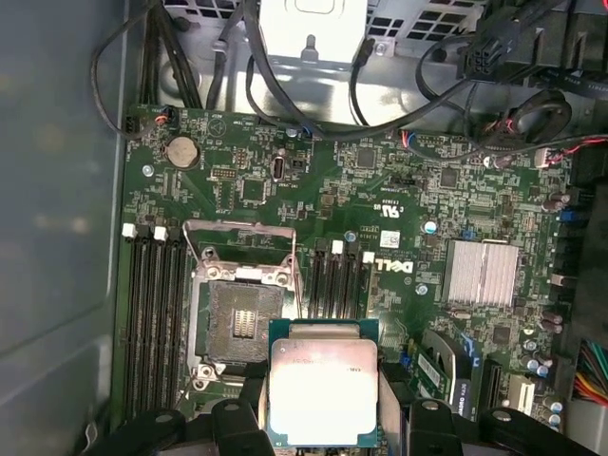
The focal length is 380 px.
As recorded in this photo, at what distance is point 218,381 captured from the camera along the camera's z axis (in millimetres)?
266

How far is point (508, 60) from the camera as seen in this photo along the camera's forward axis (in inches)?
7.07

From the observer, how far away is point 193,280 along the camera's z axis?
26.0 centimetres

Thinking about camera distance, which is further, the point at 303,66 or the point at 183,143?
the point at 183,143

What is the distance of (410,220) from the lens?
0.261 metres

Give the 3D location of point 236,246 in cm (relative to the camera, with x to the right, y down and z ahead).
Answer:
(-4.7, 1.0, 26.0)

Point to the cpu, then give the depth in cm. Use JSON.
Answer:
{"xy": [320, 389], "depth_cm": 14.4}

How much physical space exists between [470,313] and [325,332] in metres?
0.159

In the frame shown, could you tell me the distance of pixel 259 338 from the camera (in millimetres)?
263

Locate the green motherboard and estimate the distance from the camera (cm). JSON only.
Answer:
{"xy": [380, 209], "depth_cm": 26.0}

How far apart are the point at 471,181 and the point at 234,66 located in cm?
18.5

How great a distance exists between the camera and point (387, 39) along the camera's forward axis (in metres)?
0.259

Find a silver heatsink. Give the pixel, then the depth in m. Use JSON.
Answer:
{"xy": [482, 274], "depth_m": 0.253}

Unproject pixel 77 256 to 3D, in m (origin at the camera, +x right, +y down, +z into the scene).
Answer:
(-0.131, 0.013, 0.215)

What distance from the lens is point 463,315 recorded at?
26.2 cm

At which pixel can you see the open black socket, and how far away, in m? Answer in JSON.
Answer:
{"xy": [237, 318], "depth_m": 0.262}

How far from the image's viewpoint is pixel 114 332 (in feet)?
0.869

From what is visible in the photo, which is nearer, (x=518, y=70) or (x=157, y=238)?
(x=518, y=70)

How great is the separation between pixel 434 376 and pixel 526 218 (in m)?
0.132

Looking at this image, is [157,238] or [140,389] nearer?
[157,238]

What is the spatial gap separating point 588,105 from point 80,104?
12.73 inches
